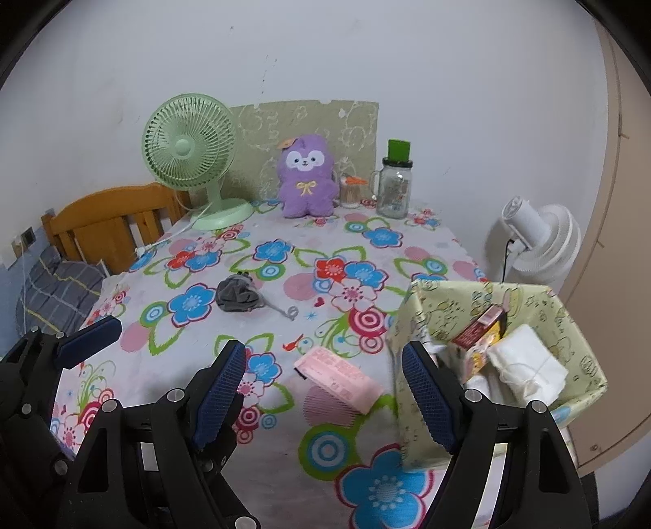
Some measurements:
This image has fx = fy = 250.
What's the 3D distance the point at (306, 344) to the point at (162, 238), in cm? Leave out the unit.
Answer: 48.2
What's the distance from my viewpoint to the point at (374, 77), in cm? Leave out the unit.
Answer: 48.7
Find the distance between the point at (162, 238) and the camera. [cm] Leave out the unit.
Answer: 52.6
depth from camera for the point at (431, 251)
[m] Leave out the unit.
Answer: 0.459
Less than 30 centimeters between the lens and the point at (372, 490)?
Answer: Yes
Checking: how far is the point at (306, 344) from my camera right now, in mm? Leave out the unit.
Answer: 291
